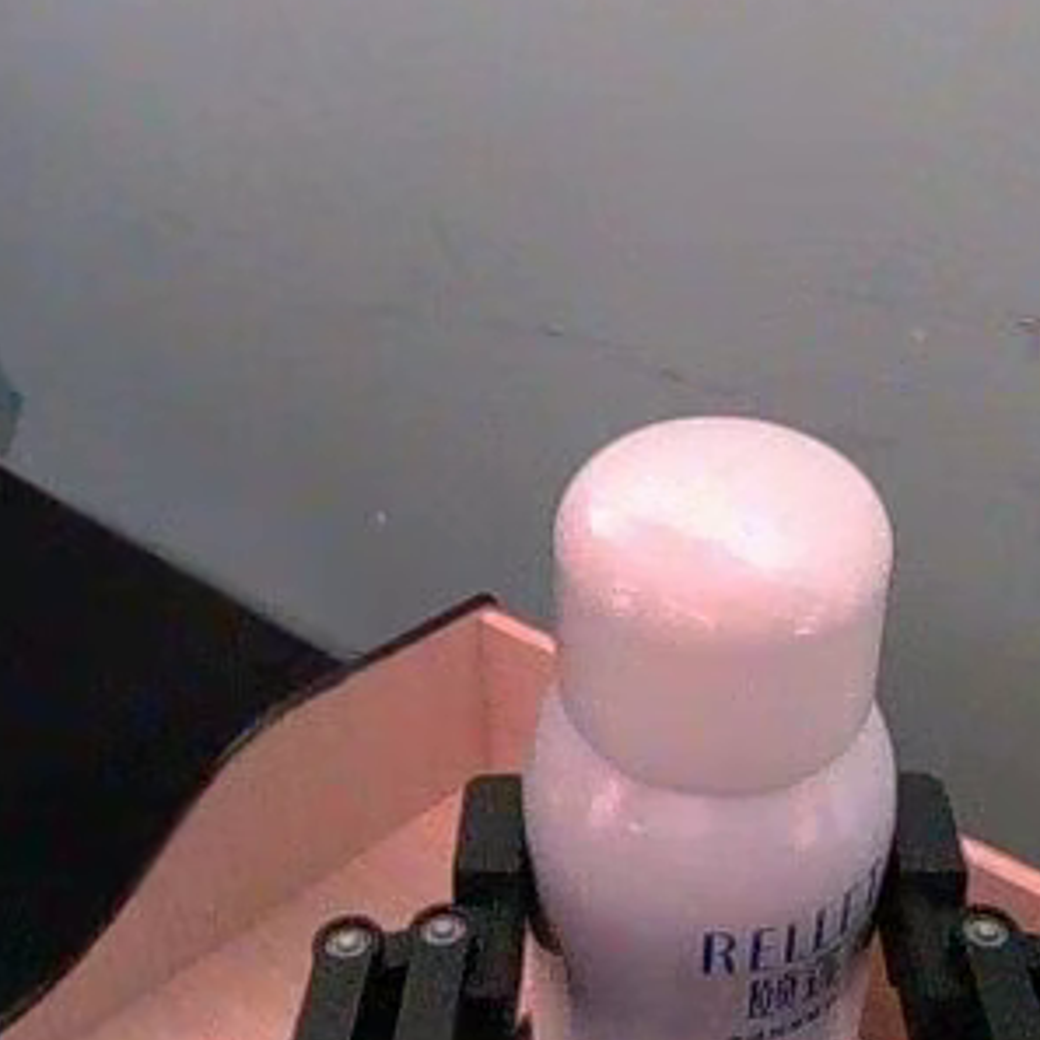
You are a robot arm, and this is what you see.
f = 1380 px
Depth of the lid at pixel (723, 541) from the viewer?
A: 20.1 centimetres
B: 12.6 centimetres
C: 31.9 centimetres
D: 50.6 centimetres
B: 12.6 centimetres
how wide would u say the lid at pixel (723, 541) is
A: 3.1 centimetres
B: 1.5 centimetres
A: 3.1 centimetres
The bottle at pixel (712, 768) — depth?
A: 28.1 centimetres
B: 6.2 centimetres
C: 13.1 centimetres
C: 13.1 centimetres
